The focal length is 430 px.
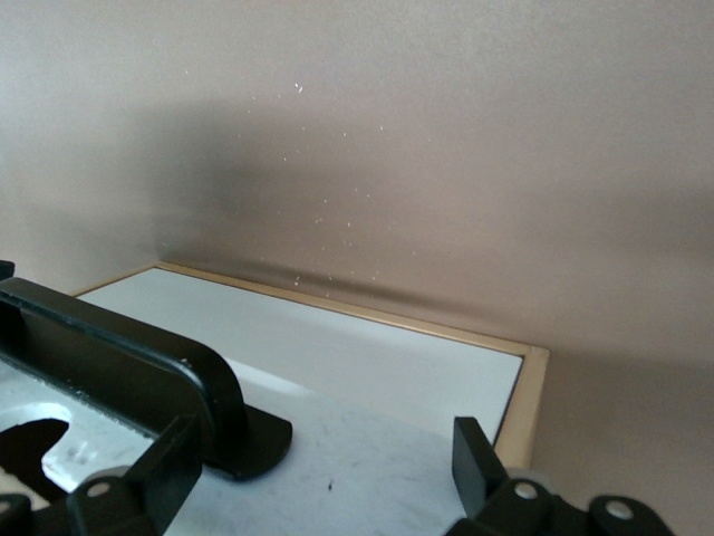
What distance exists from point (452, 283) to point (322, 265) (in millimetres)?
94

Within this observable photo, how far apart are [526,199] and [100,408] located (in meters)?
0.22

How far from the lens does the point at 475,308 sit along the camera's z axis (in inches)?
10.26

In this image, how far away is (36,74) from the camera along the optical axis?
39.2 cm

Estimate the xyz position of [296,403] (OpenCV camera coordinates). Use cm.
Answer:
(-2.9, 6.1, 19.8)

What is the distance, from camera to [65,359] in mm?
208

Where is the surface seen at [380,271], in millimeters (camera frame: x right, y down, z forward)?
(14, 1, 284)

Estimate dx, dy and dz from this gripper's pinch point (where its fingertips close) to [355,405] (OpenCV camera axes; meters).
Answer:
(0.009, 0.002, 0.032)

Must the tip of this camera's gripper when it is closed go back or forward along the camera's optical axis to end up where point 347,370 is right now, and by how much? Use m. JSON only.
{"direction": "forward", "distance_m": 0.070}

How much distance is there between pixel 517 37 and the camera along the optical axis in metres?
0.20

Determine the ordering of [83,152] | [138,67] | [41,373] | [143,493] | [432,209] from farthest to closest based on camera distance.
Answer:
[83,152] > [138,67] > [432,209] > [41,373] > [143,493]

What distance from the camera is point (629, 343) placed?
22.5 cm

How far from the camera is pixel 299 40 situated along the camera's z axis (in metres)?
0.26

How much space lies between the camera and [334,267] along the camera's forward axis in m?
0.30

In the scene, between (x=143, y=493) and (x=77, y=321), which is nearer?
(x=143, y=493)

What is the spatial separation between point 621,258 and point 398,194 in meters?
0.12

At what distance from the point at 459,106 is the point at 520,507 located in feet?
0.62

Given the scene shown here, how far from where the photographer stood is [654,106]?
0.611ft

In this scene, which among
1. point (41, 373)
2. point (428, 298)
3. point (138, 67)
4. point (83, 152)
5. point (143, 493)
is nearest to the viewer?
point (143, 493)

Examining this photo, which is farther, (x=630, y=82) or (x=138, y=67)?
(x=138, y=67)

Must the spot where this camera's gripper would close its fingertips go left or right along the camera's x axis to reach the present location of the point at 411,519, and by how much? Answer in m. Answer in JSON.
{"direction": "right", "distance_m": 0.028}

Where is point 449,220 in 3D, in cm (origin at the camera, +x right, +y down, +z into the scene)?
(5.2, -2.8, 25.0)

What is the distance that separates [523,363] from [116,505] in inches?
7.74

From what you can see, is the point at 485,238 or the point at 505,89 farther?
the point at 485,238

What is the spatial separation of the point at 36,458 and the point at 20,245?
17.99 inches

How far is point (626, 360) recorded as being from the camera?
0.752 ft

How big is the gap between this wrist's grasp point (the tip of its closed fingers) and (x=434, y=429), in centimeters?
5.3
